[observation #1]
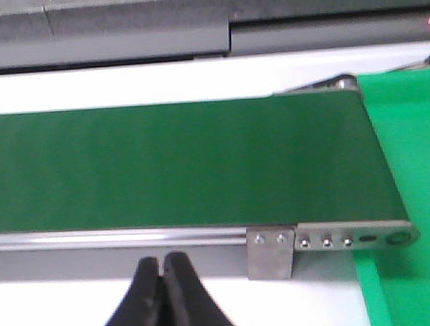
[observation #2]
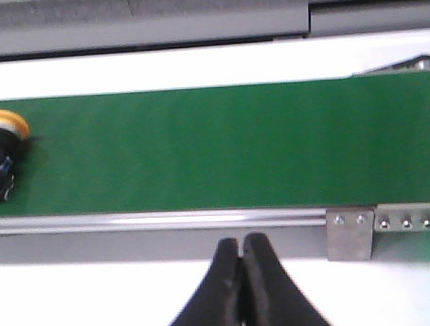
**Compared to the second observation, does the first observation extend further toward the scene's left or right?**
right

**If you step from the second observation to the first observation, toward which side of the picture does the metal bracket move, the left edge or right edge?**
left edge

